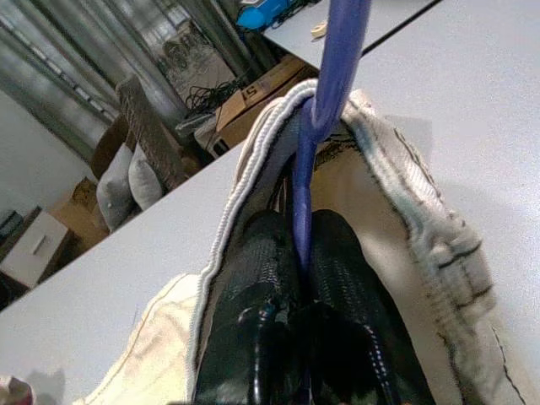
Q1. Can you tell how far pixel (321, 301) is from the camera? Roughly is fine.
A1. About 6 centimeters

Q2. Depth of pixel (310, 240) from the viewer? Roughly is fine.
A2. About 8 centimeters

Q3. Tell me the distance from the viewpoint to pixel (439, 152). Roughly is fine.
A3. About 29 centimeters

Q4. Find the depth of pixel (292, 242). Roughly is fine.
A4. About 8 centimeters

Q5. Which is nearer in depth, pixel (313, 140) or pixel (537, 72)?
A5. Pixel (313, 140)

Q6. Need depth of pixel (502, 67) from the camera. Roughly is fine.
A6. About 31 centimeters

